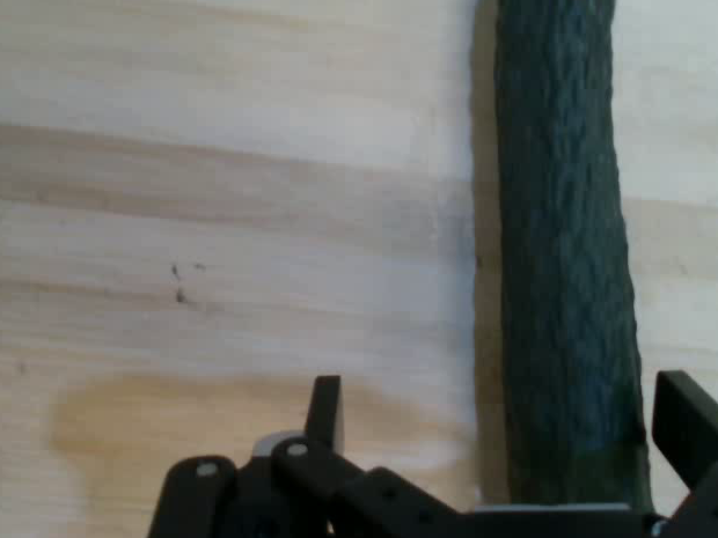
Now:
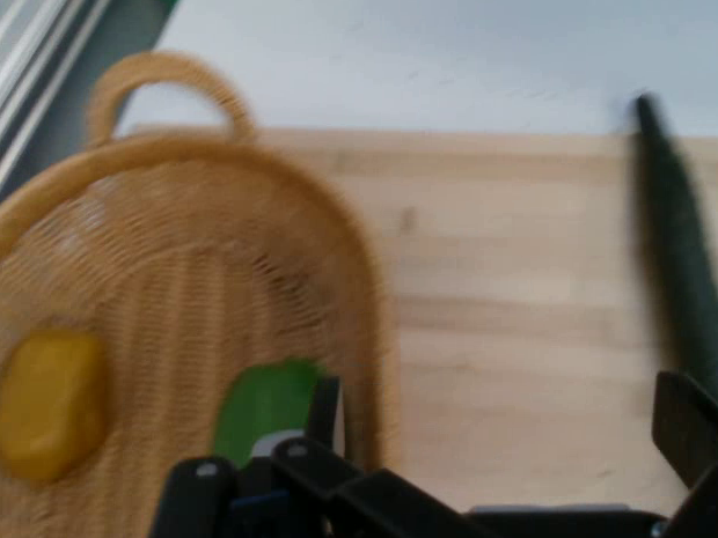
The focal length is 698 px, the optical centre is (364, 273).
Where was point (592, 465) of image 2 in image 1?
hidden
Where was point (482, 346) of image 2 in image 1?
[225, 251]
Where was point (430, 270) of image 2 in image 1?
[133, 82]
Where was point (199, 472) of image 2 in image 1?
on the gripper
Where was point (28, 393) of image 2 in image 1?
out of view
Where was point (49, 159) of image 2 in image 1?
out of view
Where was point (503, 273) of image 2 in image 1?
[281, 101]
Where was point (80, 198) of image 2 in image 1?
out of view
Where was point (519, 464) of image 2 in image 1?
hidden
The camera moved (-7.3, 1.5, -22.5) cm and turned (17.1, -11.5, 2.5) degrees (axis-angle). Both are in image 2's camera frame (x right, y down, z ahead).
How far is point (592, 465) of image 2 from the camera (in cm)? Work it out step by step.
In image 1: hidden, so can't triangulate
Depth ≈ 40.4 cm
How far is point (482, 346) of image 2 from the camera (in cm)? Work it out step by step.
In image 1: (225, 251)
Lens distortion: small
Without the rotation = (225, 251) rotated by (-17.1, 11.5, -2.5) degrees = (369, 466)
Parallax in y = 466 - 346 = 120 px
Pixels from centre = 466 - 273 = 193 px
Depth = (focal length × move down - pixels from centre × move ahead) / parallax = (698 × 1.5 - 193 × (-22.5)) / 120 = (1047 - (-4342.5)) / 120 = 5389.5 / 120 = 44.9 cm
